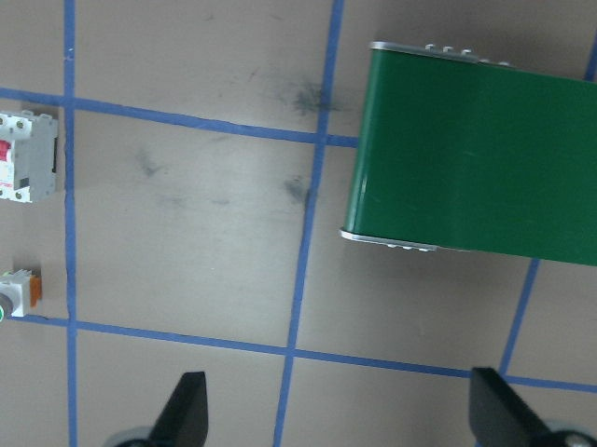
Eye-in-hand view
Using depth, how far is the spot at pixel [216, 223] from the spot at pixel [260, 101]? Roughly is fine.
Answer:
They're about 13 cm apart.
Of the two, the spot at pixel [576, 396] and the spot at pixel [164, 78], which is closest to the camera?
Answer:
Looks like the spot at pixel [164, 78].
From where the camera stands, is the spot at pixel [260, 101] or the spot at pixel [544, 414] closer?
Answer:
The spot at pixel [260, 101] is in front.
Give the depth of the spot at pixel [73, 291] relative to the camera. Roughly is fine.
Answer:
About 46 cm from the camera.
